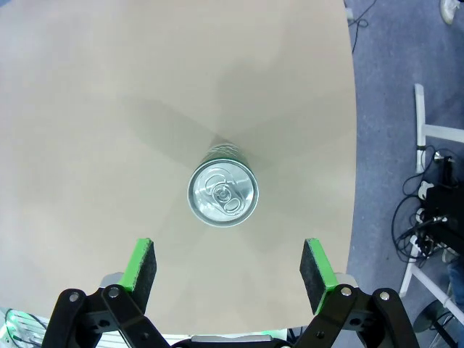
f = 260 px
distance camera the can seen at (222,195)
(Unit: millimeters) ~191 mm
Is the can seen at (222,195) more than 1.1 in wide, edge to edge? yes
